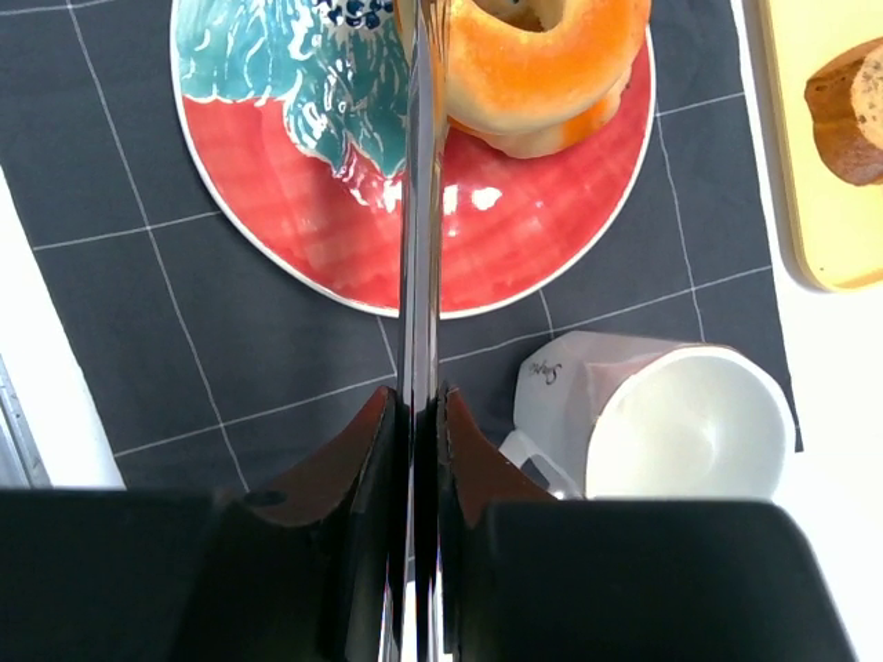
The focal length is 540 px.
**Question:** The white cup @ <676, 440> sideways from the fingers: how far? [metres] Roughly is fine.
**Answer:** right: 0.10

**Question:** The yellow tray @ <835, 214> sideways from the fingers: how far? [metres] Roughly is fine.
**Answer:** right: 0.24

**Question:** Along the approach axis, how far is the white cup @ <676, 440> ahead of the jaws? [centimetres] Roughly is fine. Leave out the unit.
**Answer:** 3

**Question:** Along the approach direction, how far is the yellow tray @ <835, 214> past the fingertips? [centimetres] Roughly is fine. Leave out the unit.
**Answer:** 18

